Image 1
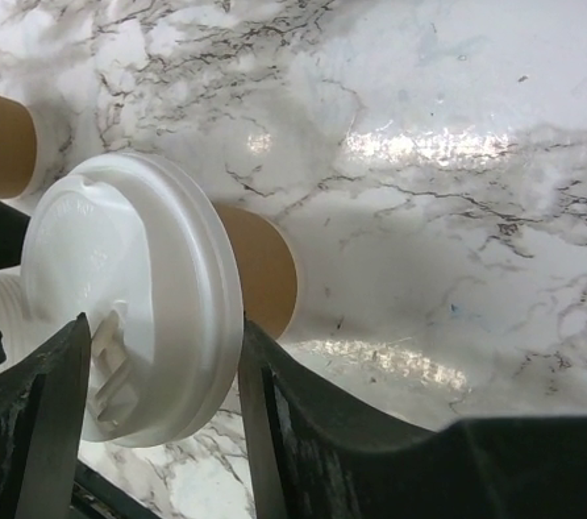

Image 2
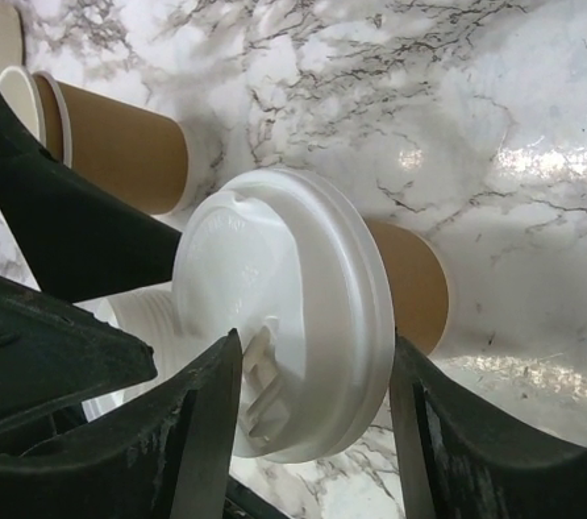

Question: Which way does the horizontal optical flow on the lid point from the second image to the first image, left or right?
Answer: left

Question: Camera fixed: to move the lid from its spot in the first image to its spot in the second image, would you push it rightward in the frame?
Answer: yes

